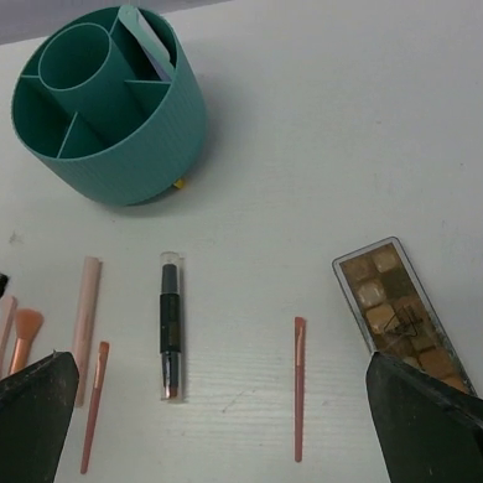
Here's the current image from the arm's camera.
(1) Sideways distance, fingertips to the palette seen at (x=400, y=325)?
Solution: right by 12.7cm
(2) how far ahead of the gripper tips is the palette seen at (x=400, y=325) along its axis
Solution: 12.7cm
